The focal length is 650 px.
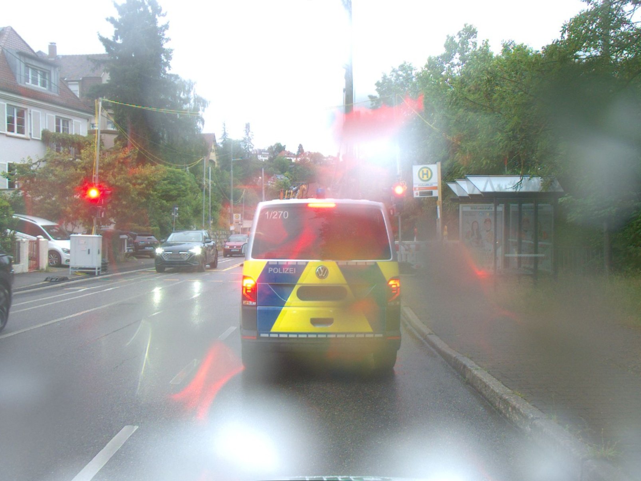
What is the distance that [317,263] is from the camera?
6.98 m

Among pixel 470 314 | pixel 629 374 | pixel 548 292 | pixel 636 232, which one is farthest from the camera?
pixel 636 232

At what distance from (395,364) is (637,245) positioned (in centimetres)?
1557

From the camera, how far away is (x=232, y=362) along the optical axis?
801cm

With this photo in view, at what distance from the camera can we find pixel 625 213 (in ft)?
60.4

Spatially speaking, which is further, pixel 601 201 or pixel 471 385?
pixel 601 201

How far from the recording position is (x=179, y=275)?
23355 mm

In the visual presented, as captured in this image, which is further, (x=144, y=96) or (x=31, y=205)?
(x=144, y=96)

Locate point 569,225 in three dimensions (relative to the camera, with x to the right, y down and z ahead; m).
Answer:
(8.61, -0.52, 22.56)

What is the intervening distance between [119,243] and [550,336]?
2489 cm

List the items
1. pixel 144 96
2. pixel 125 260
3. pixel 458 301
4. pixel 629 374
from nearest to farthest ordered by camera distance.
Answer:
pixel 629 374 < pixel 458 301 < pixel 125 260 < pixel 144 96

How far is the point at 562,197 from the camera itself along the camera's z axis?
59.9 ft

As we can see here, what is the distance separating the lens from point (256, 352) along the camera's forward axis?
23.1ft

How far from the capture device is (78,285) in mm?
19275

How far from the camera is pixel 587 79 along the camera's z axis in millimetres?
14269

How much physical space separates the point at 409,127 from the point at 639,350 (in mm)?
25610

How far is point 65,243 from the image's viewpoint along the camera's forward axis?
26359 mm

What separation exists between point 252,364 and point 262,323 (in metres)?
0.44

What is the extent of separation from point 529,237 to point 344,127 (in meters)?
40.5

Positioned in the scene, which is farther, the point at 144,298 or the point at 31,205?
the point at 31,205

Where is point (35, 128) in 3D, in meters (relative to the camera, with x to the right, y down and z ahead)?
(-16.24, -6.05, 36.47)

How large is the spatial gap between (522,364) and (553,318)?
176 inches

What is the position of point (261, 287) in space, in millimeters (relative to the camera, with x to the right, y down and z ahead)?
(-634, 481, 6929)
